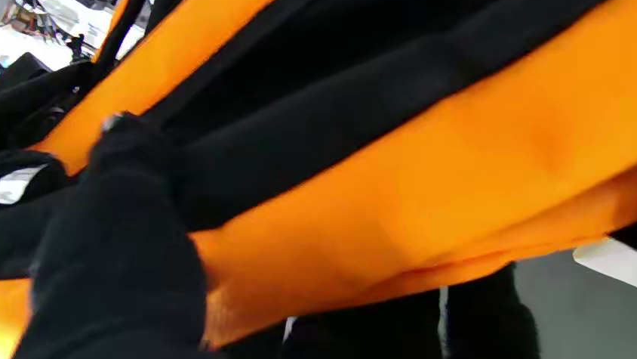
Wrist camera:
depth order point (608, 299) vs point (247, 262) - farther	point (608, 299)
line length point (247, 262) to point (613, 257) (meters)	0.607
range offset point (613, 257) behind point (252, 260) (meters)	0.458
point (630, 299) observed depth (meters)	0.515
